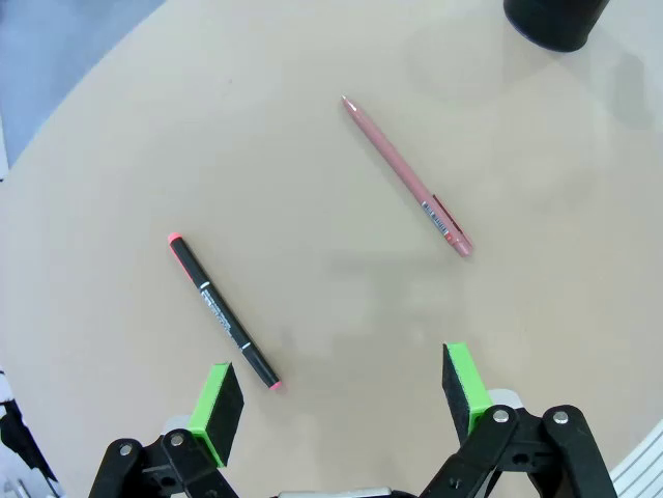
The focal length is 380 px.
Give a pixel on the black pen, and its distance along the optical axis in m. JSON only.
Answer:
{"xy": [223, 312], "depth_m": 0.251}

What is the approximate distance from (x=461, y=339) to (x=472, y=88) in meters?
0.181

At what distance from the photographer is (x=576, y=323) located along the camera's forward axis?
221mm

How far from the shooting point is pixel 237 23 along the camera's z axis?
0.286 m

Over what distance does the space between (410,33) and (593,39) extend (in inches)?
6.69

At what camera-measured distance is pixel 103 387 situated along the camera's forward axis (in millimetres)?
273

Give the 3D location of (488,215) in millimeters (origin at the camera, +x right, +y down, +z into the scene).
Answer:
(104, -29, 238)

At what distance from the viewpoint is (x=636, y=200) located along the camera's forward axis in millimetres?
219

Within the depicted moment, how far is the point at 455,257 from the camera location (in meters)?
0.240

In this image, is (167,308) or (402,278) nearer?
(402,278)

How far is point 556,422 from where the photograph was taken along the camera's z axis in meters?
0.084

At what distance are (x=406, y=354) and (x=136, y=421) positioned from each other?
0.228 meters

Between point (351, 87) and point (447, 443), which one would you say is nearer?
point (447, 443)

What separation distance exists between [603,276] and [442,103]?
0.172 m

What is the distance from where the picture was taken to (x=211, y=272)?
266mm

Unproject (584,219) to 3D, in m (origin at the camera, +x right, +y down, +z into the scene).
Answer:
(0.179, -0.028, 0.226)

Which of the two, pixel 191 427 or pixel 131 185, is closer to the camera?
pixel 191 427

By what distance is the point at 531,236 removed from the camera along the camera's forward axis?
232 millimetres
